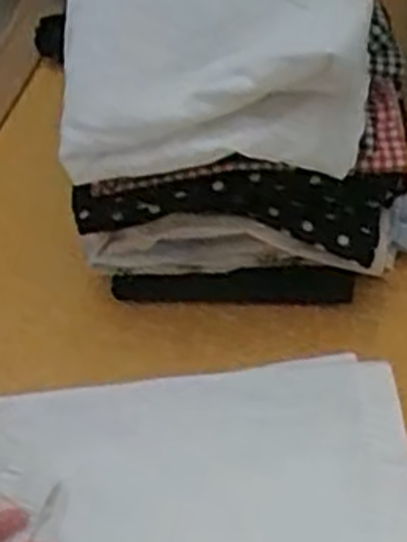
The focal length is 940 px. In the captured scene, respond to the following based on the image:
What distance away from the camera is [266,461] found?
617 millimetres

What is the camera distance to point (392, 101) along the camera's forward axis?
67.9cm

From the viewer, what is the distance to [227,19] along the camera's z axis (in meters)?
0.60

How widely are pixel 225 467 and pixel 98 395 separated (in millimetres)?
106

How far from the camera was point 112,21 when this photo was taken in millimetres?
623

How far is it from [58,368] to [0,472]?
0.11m

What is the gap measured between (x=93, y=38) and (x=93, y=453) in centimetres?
27.7

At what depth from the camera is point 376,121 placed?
66.1cm

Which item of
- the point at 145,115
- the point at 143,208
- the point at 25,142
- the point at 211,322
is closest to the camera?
the point at 145,115

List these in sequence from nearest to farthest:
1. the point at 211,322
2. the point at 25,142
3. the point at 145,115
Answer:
the point at 145,115, the point at 211,322, the point at 25,142

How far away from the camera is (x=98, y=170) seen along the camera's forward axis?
2.026ft

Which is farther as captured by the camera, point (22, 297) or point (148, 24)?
point (22, 297)

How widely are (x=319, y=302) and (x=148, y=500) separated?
20.9 cm

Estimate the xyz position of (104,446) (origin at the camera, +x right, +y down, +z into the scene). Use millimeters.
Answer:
(-67, 120, 641)

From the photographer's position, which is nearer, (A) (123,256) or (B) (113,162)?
(B) (113,162)

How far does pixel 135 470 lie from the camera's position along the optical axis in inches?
24.84

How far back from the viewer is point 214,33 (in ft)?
1.97

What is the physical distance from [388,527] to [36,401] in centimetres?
25.4

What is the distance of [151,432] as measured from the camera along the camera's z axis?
643 mm

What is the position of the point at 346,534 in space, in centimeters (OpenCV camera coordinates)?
(8.9, 16.4, 57.4)

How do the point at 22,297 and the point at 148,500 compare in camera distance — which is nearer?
the point at 148,500

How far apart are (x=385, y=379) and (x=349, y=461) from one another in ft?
0.20

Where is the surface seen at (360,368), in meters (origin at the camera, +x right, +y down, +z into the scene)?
(0.108, 0.067, 0.639)
